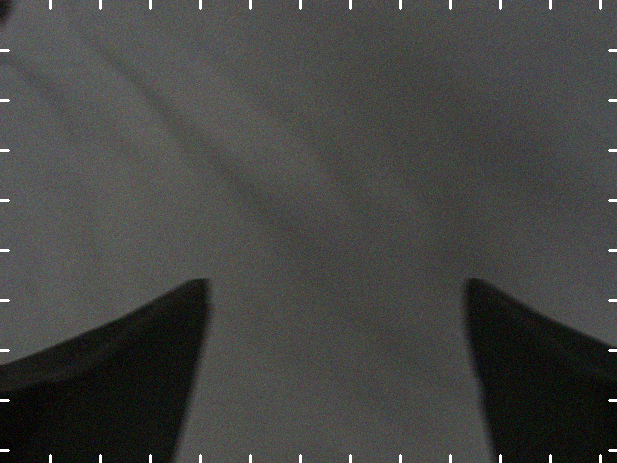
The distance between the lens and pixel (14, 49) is 0.269 meters.
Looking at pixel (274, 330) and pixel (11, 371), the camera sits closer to pixel (11, 371).
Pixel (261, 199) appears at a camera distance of 0.233 meters.
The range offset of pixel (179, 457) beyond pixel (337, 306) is 0.058 meters.
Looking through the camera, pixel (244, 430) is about 0.265 meters away.
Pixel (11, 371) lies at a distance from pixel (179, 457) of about 0.236 meters.
